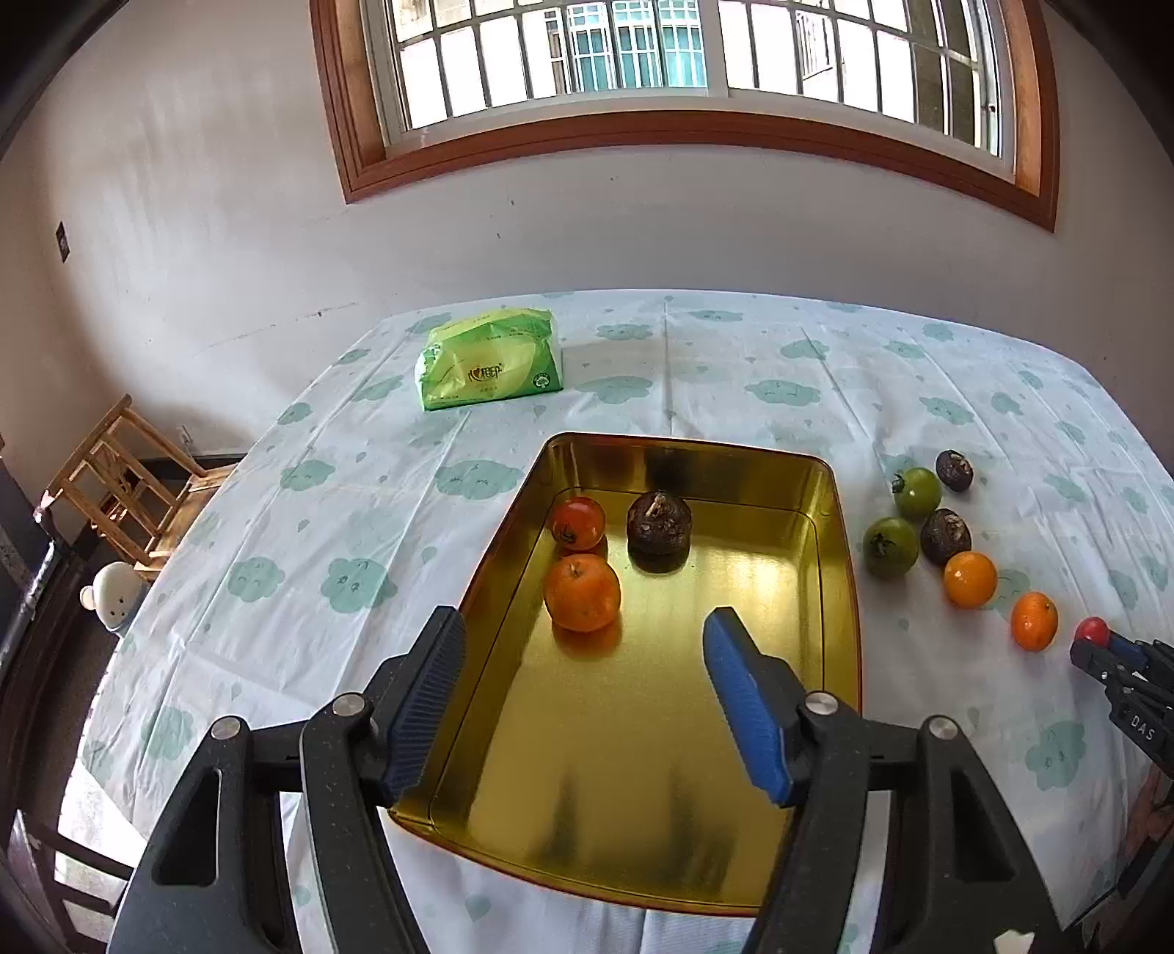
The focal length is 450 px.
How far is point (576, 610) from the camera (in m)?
0.220
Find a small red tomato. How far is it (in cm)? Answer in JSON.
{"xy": [579, 523], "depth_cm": 26.0}
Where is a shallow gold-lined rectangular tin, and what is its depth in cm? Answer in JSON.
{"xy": [841, 587], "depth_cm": 19.5}
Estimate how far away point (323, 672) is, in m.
0.227
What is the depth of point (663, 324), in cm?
50.3
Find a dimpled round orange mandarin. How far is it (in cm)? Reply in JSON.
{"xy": [582, 593], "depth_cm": 22.0}
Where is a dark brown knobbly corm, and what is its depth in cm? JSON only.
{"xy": [658, 523], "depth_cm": 25.7}
